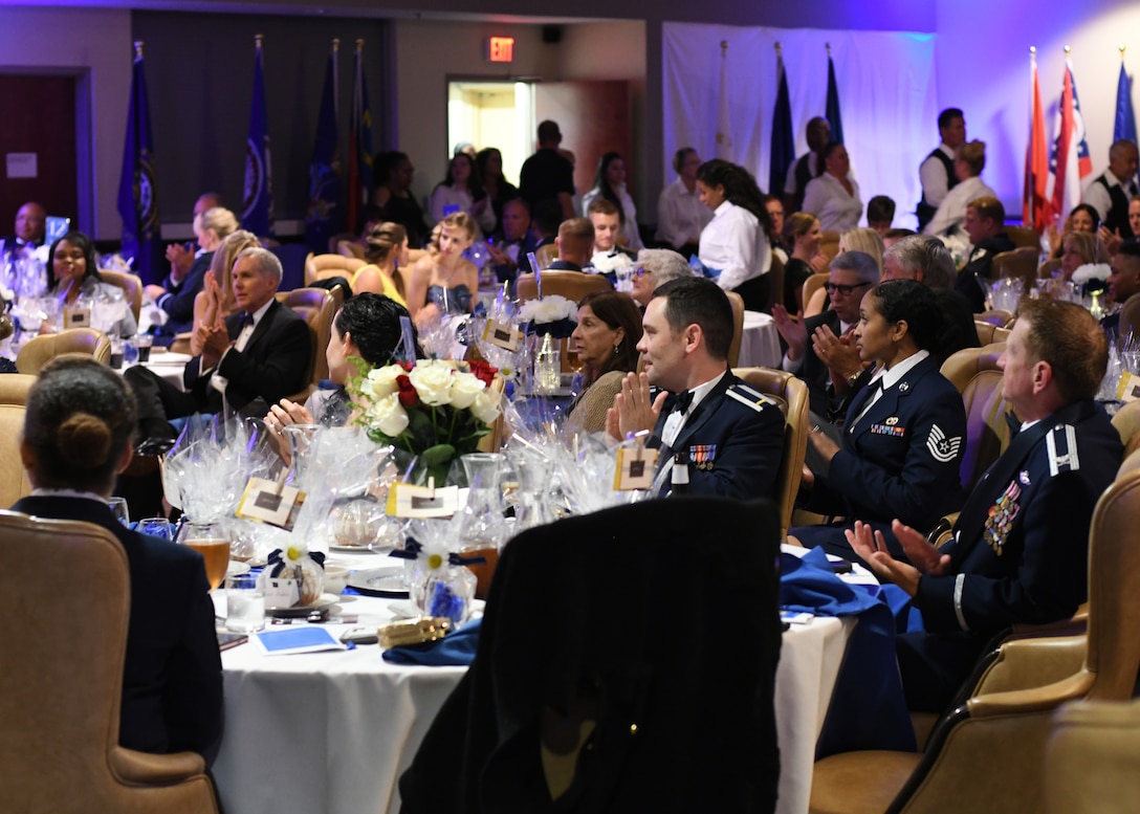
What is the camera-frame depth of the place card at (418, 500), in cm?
274.6
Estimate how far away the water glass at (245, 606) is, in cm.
266.0
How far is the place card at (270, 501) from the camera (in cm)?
277.0
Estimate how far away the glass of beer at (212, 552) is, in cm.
274.6
